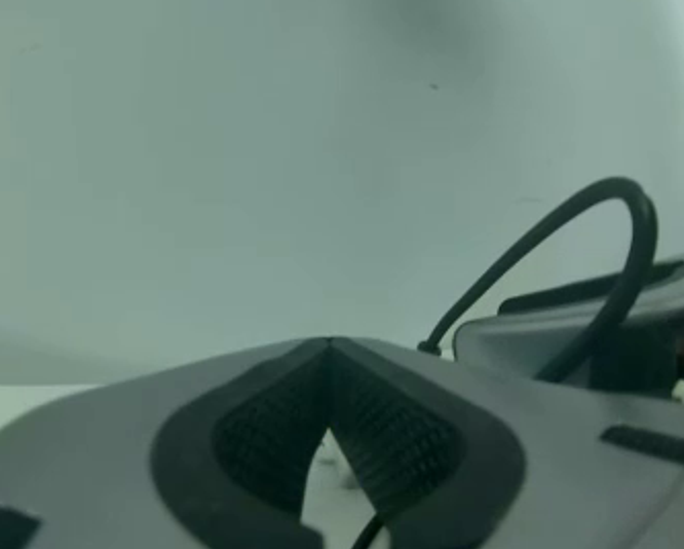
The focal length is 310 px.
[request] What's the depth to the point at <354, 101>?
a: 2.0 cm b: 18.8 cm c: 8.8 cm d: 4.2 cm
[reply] b
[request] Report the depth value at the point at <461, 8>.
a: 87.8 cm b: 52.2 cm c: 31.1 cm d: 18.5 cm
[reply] d
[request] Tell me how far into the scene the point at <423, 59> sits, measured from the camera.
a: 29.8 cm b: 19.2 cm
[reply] b
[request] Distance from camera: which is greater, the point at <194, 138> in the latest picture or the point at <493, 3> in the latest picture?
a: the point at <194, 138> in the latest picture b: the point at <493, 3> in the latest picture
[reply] b
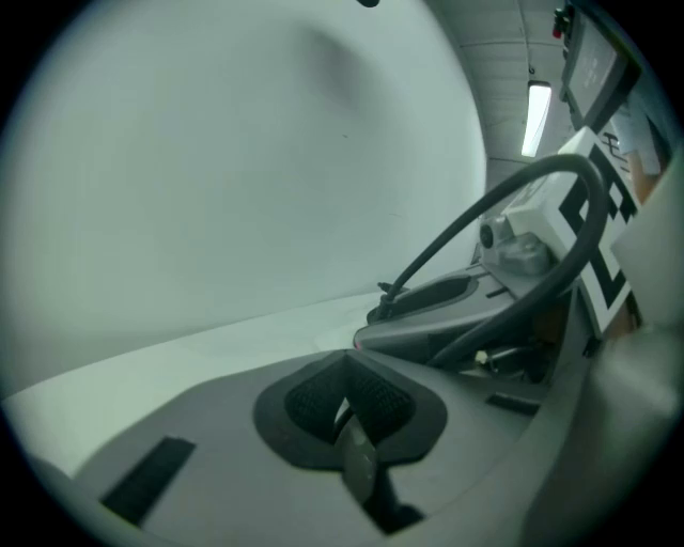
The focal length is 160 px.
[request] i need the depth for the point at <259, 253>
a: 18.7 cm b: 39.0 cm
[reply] a
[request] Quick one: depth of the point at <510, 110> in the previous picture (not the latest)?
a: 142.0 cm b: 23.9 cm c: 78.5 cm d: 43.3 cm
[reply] b
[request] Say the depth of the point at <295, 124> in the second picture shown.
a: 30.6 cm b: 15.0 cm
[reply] b
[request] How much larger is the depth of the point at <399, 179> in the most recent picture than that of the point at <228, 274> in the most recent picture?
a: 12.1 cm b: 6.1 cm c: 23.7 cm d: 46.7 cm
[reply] a
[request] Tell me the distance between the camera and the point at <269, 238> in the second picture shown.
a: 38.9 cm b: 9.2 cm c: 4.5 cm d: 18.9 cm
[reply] d
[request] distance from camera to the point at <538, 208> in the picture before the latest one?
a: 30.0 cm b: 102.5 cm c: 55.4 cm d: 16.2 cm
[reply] a
